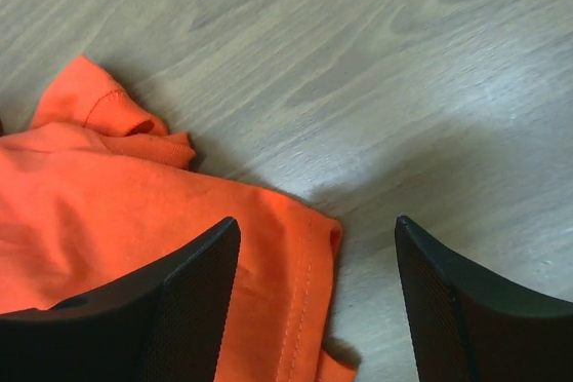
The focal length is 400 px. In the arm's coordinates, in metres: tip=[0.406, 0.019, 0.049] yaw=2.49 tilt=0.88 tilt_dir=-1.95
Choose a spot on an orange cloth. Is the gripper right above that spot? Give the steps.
Orange cloth: pixel (100, 198)
Spot straight below the gripper: (341, 213)
Offset right in the image ≈ -0.094 m
Offset up in the image ≈ 0.009 m
Image right, in the arm's axes = (cos(yaw), sin(yaw)) = (cos(2.49), sin(2.49)) = (-0.795, 0.606)
Image up, in the arm's axes = (-sin(yaw), cos(yaw)) = (-0.606, -0.795)
Move = offset right × image right + offset up × image up = -0.094 × (-0.795, 0.606) + 0.009 × (-0.606, -0.795) = (0.069, -0.064) m
New position = tip + move = (0.406, 0.019) + (0.069, -0.064) = (0.475, -0.045) m
Length of the move = √(0.069² + (-0.064)²) = 0.094 m
Lined up (within 0.02 m)? 0.094 ≥ 0.02, so no
